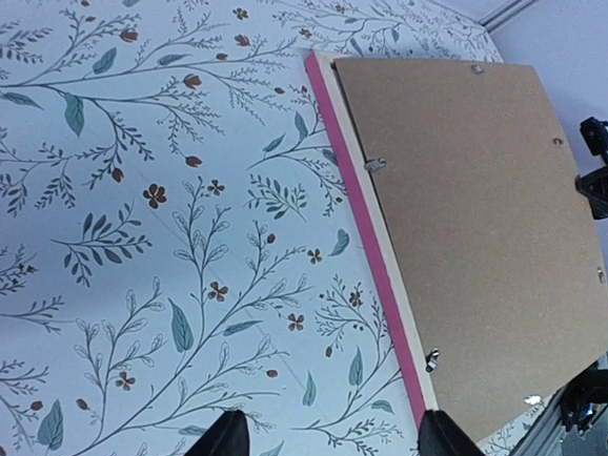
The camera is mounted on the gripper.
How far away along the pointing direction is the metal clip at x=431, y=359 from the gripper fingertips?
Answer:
Roughly 16.2 centimetres.
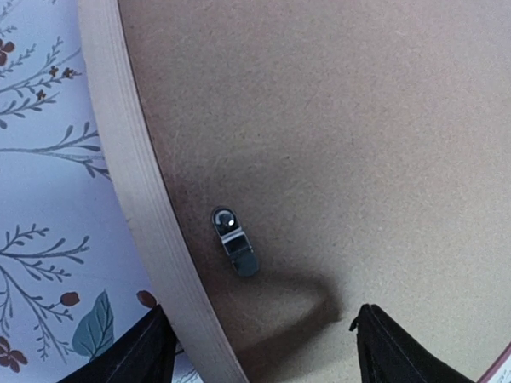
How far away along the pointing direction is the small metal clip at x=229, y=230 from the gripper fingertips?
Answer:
Roughly 2.2 centimetres.
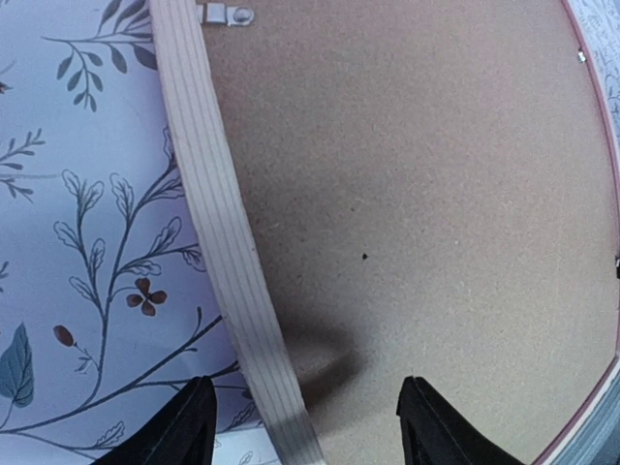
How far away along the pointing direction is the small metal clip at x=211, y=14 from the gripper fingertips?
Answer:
Roughly 5.6 centimetres.
